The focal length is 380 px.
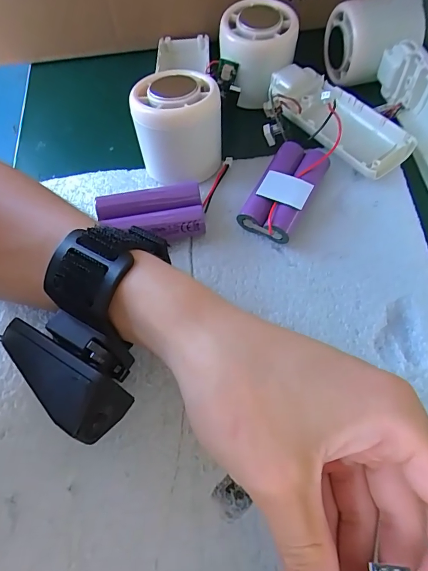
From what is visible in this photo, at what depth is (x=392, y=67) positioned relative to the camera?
10.72 inches

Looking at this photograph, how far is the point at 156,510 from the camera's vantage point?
183mm

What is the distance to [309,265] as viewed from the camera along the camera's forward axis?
0.237 meters

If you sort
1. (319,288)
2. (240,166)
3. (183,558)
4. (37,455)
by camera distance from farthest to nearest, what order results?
(240,166)
(319,288)
(37,455)
(183,558)

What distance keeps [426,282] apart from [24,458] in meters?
0.242

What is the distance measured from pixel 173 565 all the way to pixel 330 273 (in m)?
0.172

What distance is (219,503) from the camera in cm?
18.8

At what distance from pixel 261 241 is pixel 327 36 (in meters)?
0.193

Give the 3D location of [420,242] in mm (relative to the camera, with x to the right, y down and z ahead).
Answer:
(127, -26, 237)

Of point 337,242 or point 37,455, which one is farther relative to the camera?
point 337,242

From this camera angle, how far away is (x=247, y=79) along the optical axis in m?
0.289

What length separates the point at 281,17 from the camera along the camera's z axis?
0.916 ft

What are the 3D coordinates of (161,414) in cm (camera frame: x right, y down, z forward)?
(-2.8, 6.8, 20.2)

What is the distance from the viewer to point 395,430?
0.125m

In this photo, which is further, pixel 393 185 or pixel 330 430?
pixel 393 185

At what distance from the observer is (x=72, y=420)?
0.530 ft

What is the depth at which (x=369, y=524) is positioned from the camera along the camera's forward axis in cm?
14.9

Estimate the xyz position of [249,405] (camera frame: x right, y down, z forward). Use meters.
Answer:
(0.012, 0.040, 0.126)

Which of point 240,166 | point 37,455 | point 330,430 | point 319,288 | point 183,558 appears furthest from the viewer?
point 240,166

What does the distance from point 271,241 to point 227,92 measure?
133mm

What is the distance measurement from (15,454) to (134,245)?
0.416 ft

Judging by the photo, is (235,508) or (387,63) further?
(387,63)
